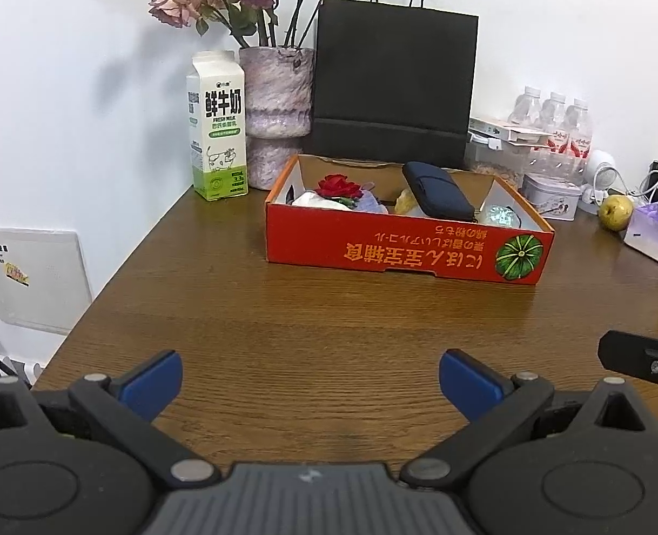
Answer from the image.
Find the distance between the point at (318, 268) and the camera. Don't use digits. seventeen inches
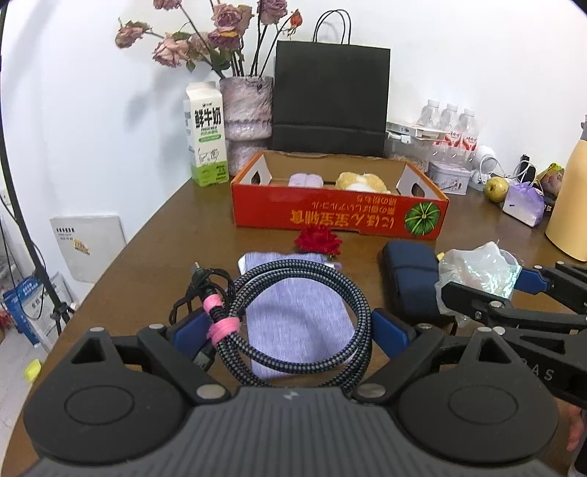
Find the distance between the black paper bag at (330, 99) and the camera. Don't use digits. twenty-one inches
